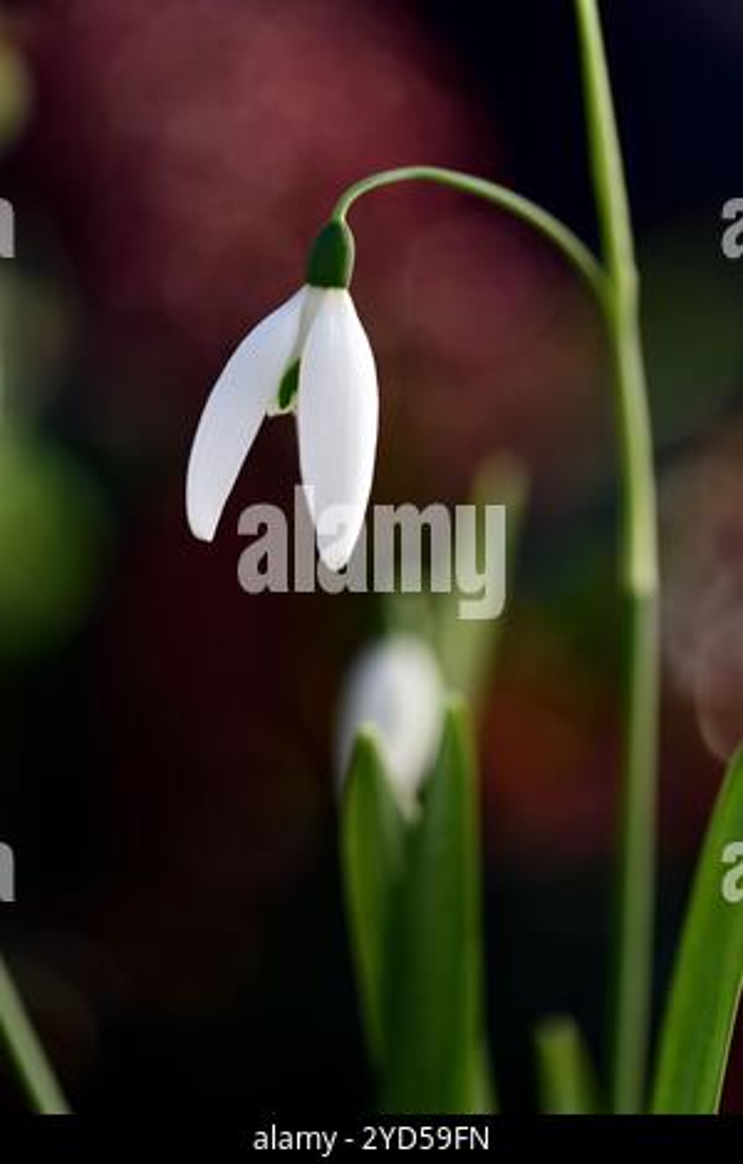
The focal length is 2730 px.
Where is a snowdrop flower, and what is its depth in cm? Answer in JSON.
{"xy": [303, 385], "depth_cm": 23.7}
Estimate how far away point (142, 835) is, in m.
0.34
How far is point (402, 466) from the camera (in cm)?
33.9
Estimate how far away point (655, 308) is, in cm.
33.7
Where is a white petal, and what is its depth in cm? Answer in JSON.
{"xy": [338, 424], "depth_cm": 23.6}
